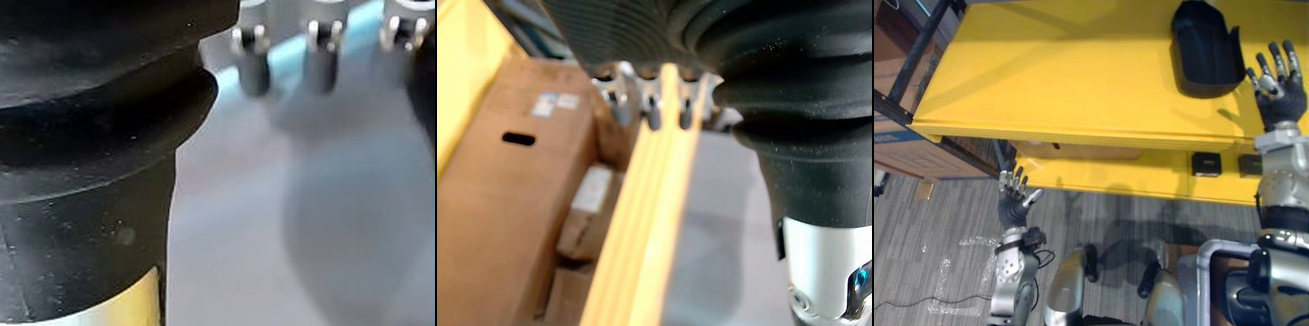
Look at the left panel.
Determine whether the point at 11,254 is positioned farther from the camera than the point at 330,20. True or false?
False.
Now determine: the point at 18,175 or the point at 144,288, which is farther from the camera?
The point at 144,288.
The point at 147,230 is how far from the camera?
8.6 centimetres.
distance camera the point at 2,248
7.7 centimetres.
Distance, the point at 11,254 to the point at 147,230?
2.2 centimetres.
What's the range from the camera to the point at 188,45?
7.0 centimetres.
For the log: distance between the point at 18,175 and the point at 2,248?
2.2 centimetres.
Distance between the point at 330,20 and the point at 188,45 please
11.2 centimetres.
